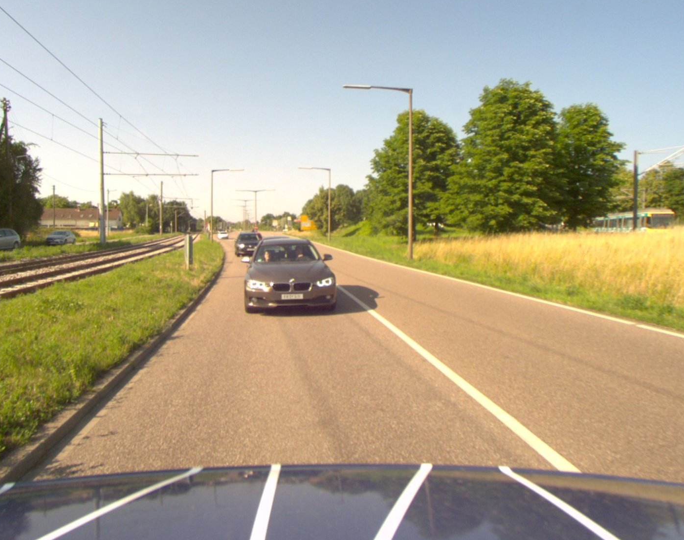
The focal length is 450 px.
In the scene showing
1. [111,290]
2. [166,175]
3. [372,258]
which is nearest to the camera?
[111,290]

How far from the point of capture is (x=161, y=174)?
33.4m

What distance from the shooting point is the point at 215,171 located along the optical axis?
49438 mm

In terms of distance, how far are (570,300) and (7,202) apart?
36.3 metres

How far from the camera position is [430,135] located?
36.2 meters

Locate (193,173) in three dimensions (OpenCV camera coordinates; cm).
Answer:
(-1206, -774, 3405)

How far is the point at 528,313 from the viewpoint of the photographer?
9.48 meters

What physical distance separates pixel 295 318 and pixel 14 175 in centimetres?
3452

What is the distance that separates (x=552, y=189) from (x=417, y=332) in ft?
85.7

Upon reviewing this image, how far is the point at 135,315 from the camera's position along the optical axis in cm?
735

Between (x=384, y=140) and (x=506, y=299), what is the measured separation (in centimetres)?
2813

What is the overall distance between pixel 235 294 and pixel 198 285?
49.7 inches

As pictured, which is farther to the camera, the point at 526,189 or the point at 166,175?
the point at 166,175

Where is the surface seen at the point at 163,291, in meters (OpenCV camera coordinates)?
(-4.27, 0.50, 10.09)

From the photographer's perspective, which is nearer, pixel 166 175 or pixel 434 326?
pixel 434 326

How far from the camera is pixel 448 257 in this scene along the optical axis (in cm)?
2059

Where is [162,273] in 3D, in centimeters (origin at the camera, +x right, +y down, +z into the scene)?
(-562, 11, 1322)

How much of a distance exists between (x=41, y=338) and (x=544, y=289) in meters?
10.9

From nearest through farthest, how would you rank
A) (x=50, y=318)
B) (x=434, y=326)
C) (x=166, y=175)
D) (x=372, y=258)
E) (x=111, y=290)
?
(x=50, y=318) < (x=434, y=326) < (x=111, y=290) < (x=372, y=258) < (x=166, y=175)

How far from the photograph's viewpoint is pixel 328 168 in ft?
170

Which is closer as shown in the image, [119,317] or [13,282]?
[119,317]

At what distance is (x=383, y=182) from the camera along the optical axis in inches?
1453

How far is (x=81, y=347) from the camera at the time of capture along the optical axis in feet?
17.3
